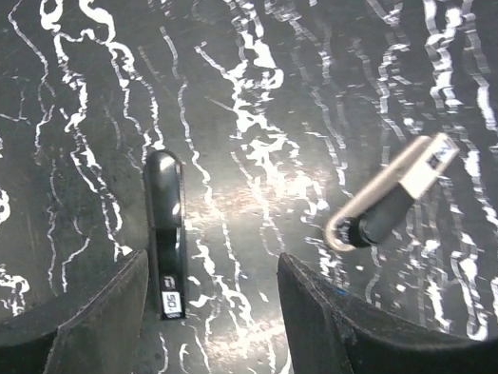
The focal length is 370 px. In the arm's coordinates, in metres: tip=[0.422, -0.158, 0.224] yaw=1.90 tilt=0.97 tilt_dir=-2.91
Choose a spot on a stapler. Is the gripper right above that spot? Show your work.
Stapler: at (368, 219)
Where the gripper would land: (186, 254)
Error right in the picture ≈ 0.152 m
Error up in the picture ≈ 0.030 m
Picture right, in the arm's axes = (cos(yaw), sin(yaw)) = (cos(1.90), sin(1.90)) = (-0.323, 0.946)
Picture up, in the arm's axes = (-sin(yaw), cos(yaw)) = (-0.946, -0.323)
Move = error right × picture right + error up × picture up = 0.152 × (-0.323, 0.946) + 0.030 × (-0.946, -0.323) = (-0.077, 0.134) m
Target = tip + move = (0.422, -0.158) + (-0.077, 0.134) = (0.345, -0.024) m
Length of the move = √((-0.077)² + 0.134²) = 0.155 m
Lined up (within 0.02 m)? 0.155 ≥ 0.02, so no
